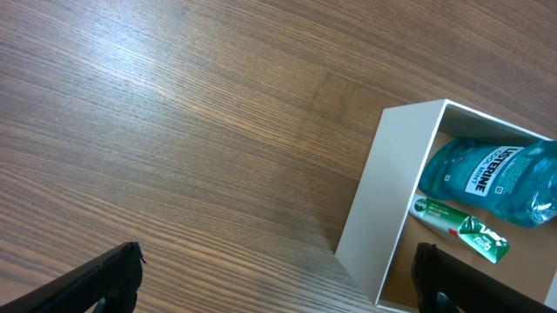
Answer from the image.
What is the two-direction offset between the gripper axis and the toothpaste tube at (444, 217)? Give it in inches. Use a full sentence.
The sideways and vertical offset from the gripper's axis to the toothpaste tube at (444, 217) is 6.4in right and 4.0in down.
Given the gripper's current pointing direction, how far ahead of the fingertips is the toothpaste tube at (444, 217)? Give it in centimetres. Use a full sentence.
Ignoring sideways offset, the toothpaste tube at (444, 217) is ahead of the fingertips along the gripper's pointing direction by 14.8cm.
